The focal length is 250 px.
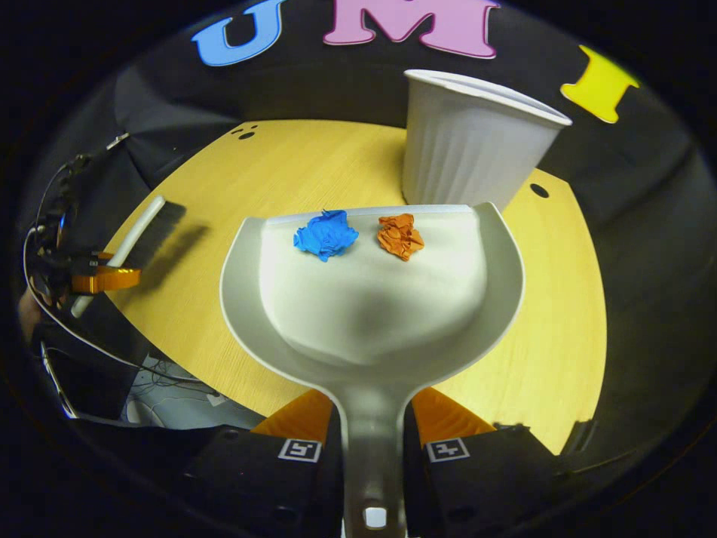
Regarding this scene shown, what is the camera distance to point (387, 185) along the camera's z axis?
0.370 meters

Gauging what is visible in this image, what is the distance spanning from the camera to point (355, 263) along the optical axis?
17.0cm

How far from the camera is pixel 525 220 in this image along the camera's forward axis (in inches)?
13.35

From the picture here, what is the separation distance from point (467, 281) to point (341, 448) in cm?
13.7

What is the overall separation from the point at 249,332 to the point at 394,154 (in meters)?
0.441

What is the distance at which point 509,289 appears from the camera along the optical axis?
125 millimetres

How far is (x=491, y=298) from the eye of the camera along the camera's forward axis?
0.137 metres

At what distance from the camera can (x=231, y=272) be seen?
0.494 feet

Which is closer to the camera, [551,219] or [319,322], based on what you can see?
[319,322]

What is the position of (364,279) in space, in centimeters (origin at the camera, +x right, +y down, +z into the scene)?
(0.4, 0.8, 16.4)

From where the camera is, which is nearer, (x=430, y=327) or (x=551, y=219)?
(x=430, y=327)

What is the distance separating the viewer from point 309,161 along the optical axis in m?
0.434

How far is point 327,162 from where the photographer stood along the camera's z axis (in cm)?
42.6

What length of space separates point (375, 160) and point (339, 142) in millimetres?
127

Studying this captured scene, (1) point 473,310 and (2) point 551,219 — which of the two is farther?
(2) point 551,219

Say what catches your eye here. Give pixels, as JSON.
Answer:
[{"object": "far-edge bin", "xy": [473, 144]}]

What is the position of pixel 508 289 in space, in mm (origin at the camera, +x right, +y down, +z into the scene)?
(91, 14, 125)

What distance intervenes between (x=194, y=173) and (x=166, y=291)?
1.255 ft
